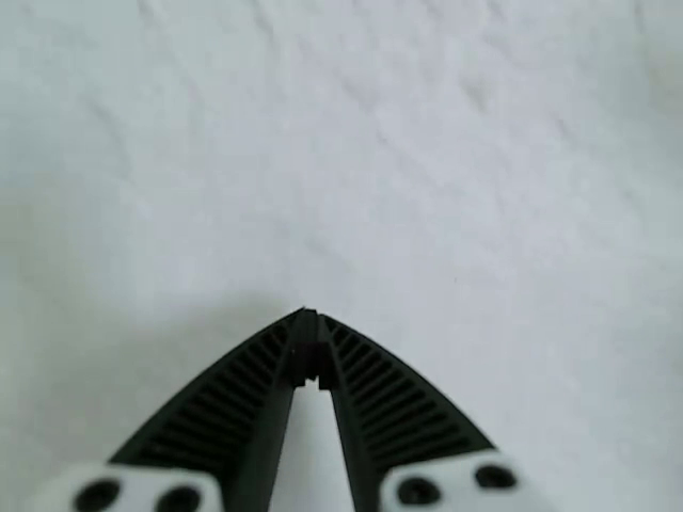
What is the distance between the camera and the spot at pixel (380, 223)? 15.6 cm
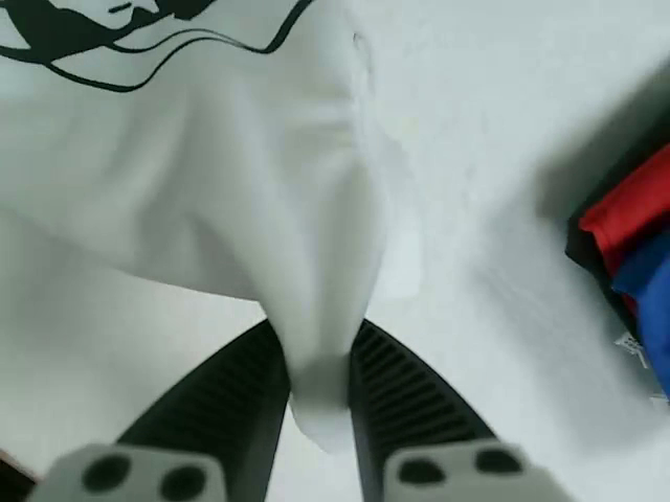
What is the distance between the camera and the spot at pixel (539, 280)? 28.2 cm
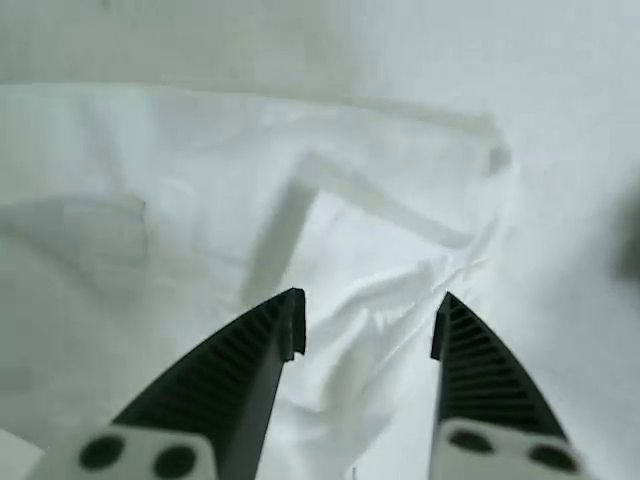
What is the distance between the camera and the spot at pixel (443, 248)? 17.9 cm
